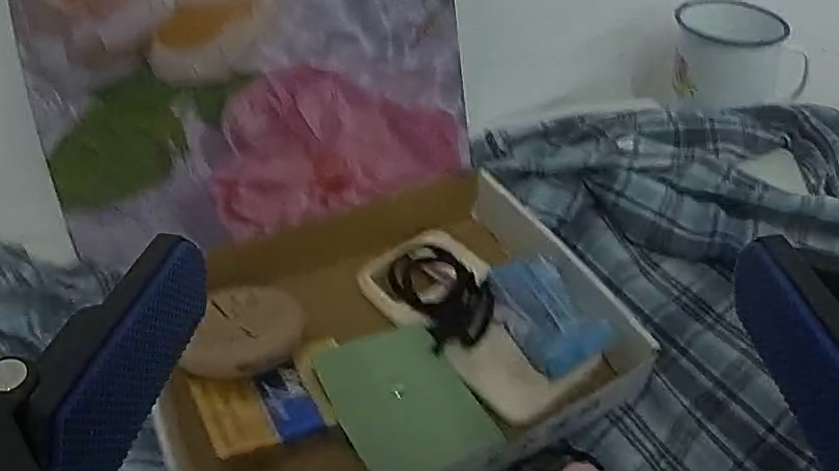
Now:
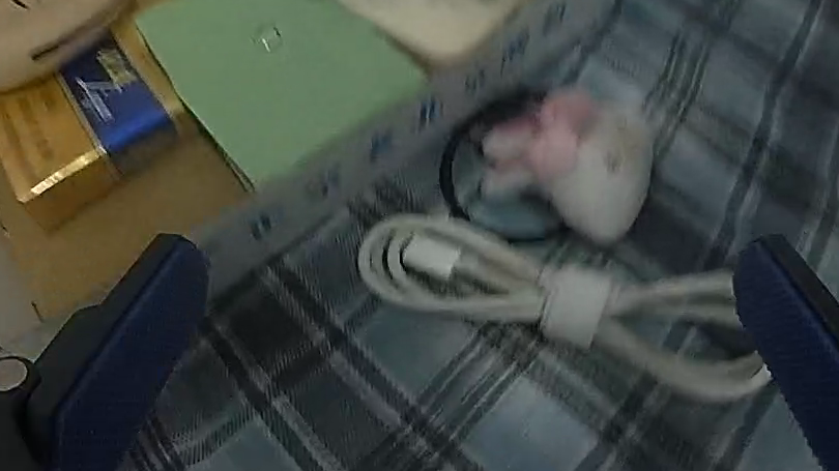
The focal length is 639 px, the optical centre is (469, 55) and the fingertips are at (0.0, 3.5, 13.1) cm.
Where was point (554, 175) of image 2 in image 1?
out of view
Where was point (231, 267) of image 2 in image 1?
out of view
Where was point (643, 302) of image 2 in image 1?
out of view
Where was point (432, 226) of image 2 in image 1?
out of view
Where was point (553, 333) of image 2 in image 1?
out of view
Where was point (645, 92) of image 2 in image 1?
[644, 458]
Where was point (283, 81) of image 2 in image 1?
[407, 421]
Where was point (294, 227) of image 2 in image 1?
out of view
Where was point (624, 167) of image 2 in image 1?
out of view
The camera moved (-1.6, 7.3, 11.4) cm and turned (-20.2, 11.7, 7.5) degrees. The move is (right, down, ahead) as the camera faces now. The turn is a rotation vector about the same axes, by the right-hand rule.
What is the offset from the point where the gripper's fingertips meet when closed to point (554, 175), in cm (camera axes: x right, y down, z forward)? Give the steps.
In image 1: out of view, so can't triangulate
Depth by eye ~ 17.0 cm
Right of the camera = (x - centre x) * depth / focal length = (554 - 469) * 17.0 / 639 = 2.3 cm
Down from the camera = (y - centre y) * depth / focal length = (175 - 55) * 17.0 / 639 = 3.2 cm
Offset = (right, down, depth) - fingertips = (2.3, 3.2, 17.0) - (0.0, 3.5, 13.1) = (2.3, -0.3, 3.9) cm
If I closed now, would that point be between the fingertips? no
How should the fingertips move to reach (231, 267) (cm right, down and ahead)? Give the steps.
In image 1: out of view, so can't triangulate
Depth by eye ~ 15.6 cm
Right of the camera ~ -6.4 cm
Down from the camera ~ 5.7 cm
Offset = (right, down, depth) - fingertips = (-6.4, 5.7, 15.6) - (0.0, 3.5, 13.1) = (-6.4, 2.2, 2.5) cm
If I closed now, would that point be between the fingertips? no
